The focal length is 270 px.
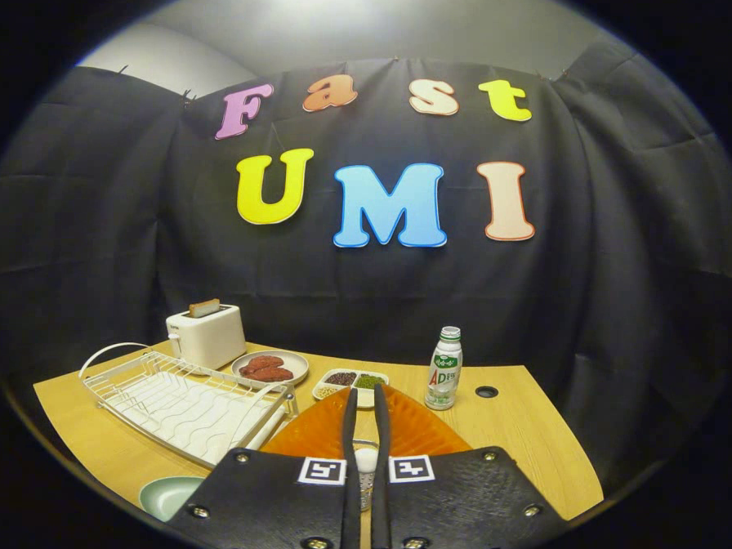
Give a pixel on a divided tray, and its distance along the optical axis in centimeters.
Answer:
(337,379), 58.0 centimeters

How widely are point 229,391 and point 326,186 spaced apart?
0.711 meters

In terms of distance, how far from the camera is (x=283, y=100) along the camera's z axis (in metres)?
0.794

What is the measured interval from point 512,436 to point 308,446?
0.457 meters

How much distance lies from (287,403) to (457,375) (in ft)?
1.093

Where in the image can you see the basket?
[367,494]

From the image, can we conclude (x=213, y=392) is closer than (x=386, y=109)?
Yes

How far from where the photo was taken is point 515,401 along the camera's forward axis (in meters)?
0.454

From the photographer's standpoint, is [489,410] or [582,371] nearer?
[489,410]

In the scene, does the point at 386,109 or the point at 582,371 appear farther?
the point at 386,109

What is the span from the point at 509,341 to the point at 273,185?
38.07 inches

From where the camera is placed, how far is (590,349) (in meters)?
0.571

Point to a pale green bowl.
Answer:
[167,493]

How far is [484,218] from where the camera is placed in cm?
73.3

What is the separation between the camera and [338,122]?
77.6 cm

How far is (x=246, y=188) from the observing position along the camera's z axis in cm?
82.8

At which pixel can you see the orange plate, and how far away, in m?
(411,428), 0.090 m

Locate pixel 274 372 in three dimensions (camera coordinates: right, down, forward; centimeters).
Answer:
(-22.8, 27.5, 59.3)

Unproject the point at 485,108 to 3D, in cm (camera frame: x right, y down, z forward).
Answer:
(41.8, -68.0, 69.8)

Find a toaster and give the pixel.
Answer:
(206, 333)

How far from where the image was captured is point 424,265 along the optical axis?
776 millimetres

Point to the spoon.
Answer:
(367, 459)

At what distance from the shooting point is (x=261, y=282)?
0.846m
